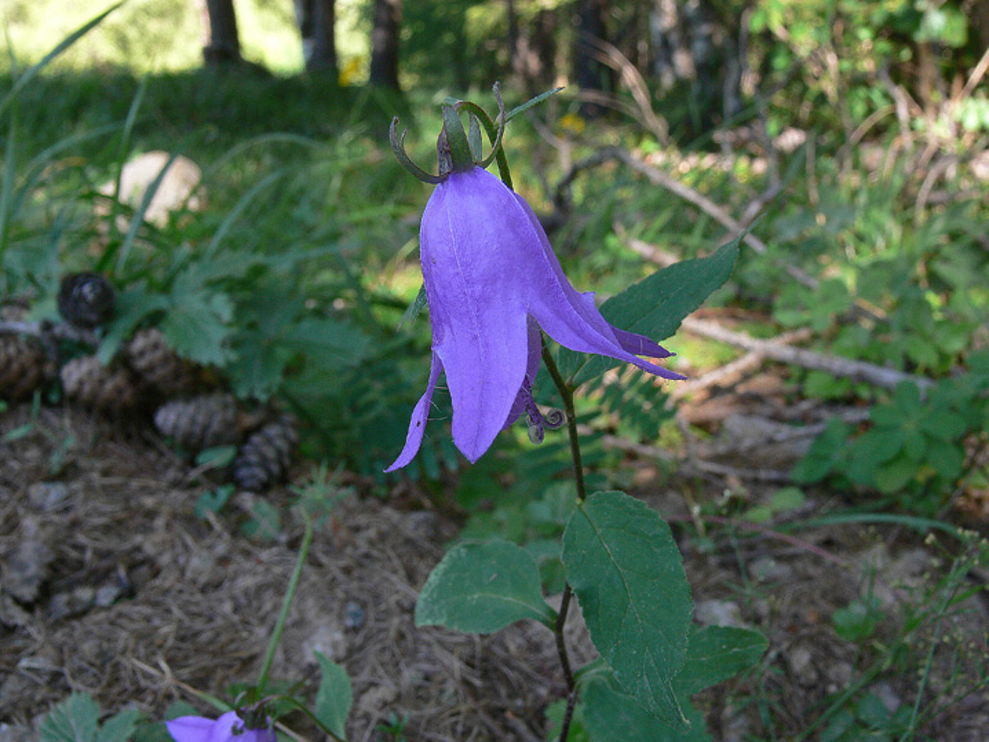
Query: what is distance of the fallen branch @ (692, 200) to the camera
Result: 910 millimeters.
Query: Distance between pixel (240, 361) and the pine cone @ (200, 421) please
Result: 49 millimeters.
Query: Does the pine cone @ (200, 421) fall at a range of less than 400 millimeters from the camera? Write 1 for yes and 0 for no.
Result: 0
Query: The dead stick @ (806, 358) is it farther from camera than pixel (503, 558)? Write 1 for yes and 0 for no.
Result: 1
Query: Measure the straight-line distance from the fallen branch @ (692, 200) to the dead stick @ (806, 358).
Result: 236 millimeters.
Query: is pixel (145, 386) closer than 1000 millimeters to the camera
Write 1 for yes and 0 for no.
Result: 1
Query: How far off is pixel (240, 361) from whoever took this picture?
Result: 625 millimeters.
